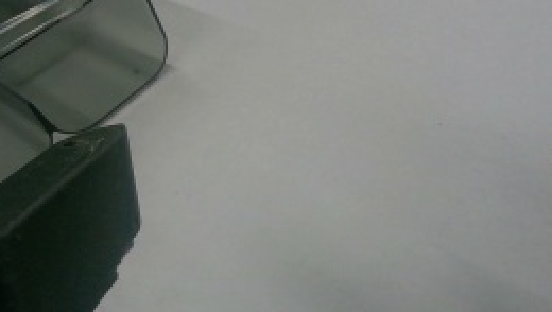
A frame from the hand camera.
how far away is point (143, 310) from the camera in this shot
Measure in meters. 0.137 metres.
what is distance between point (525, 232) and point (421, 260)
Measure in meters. 0.031 metres.
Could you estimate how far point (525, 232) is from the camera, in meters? 0.125 metres.
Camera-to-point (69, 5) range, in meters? 0.166 metres.
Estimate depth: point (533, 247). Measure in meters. 0.122 metres.
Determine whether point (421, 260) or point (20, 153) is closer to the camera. Point (421, 260).
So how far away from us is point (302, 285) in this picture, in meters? 0.131 metres.
